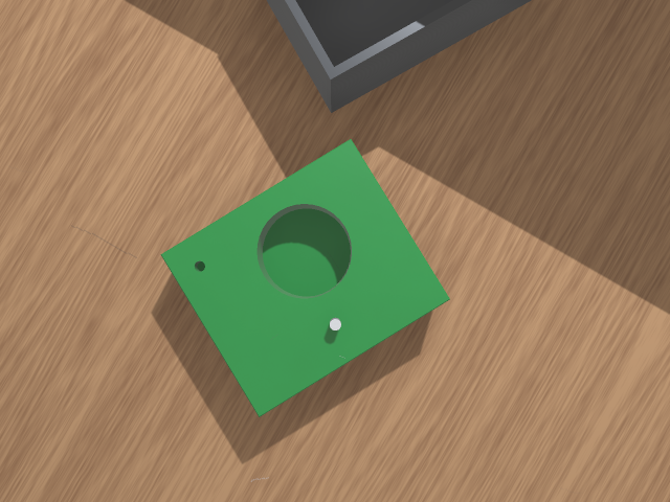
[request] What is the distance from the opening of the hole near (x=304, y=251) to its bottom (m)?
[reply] 0.022 m
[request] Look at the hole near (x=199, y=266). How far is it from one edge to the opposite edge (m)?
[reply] 0.005 m
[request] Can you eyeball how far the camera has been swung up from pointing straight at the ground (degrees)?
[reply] 2°
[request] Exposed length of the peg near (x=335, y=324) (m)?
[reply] 0.008 m
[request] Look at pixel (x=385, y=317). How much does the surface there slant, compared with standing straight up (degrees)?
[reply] 90°
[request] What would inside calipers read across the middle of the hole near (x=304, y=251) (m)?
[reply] 0.048 m
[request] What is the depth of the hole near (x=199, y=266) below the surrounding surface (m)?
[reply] 0.007 m
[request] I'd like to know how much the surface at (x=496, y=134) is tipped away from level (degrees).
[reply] 0°
